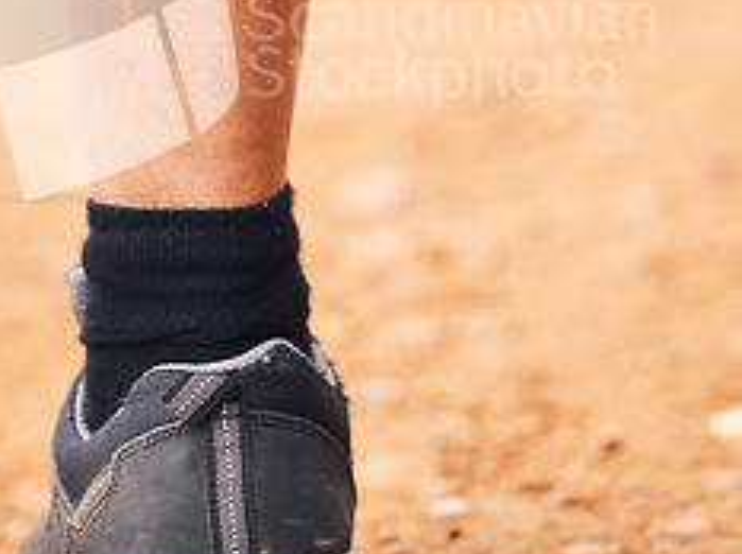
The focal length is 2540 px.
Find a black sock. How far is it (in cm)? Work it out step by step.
Pixel: (186, 288)
Endpoints: (84, 332), (297, 243)
Apparent span = √((297 - 84)² + (332 - 243)²) = 231 px
True span ≈ 7.8 cm
Distance = focal length · true span / apparent span = 2540 · 7.8 / 231 = 85.8 cm
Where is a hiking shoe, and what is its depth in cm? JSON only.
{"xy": [205, 536], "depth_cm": 82.9}
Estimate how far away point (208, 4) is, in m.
0.84
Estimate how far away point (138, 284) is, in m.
0.86
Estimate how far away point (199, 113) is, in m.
0.84
